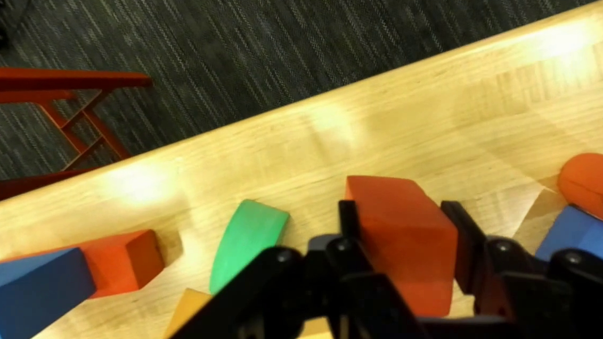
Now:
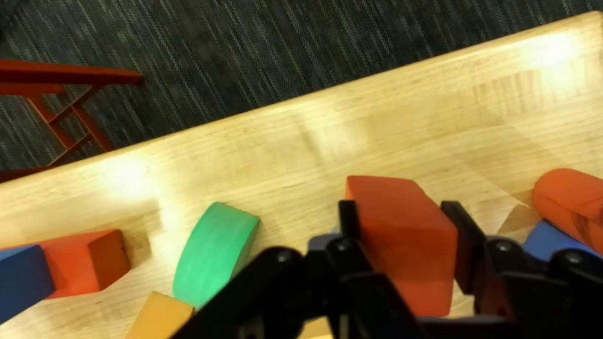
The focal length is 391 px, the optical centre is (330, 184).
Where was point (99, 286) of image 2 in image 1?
[137, 285]
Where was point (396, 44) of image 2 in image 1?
[402, 35]
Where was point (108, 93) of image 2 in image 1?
[117, 97]
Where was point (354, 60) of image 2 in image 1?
[360, 53]
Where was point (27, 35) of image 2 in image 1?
[35, 42]
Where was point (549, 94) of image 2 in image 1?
[573, 80]
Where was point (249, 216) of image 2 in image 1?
[278, 212]
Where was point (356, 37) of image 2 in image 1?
[361, 29]
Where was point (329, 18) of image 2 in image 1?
[334, 11]
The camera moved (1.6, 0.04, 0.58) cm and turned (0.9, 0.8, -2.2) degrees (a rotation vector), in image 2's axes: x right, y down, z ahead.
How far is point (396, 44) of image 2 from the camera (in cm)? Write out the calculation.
Same point in image 1: (402, 35)
Lens distortion: small
With the camera's turn undone = (402, 35) rotated by (-0.9, -0.8, 2.2) degrees = (401, 45)
Parallax in x = 401 - 396 = 5 px, too small to triangulate
Depth by eye ≈ 114.4 cm
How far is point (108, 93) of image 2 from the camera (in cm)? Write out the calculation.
Same point in image 1: (117, 97)
Lens distortion: small
With the camera's turn undone = (117, 97) rotated by (-0.9, -0.8, 2.2) degrees = (114, 95)
Parallax in x = 114 - 108 = 6 px, too small to triangulate
Depth by eye ≈ 124.2 cm
